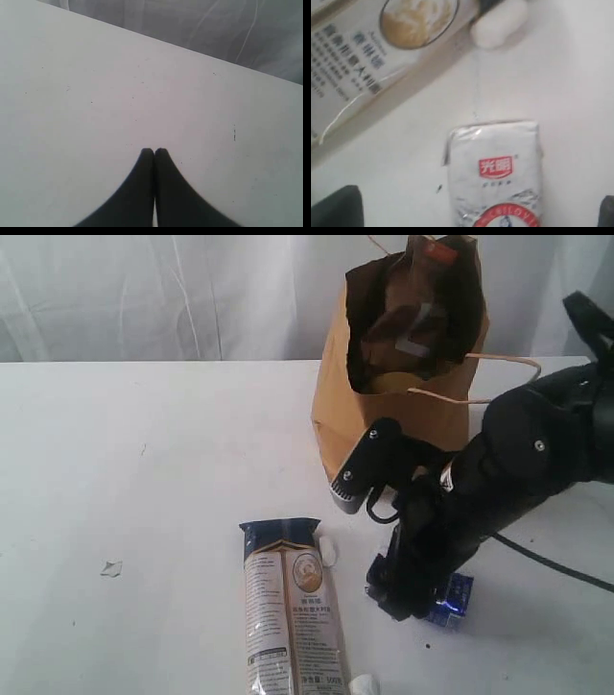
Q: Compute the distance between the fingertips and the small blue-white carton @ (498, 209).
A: 4 centimetres.
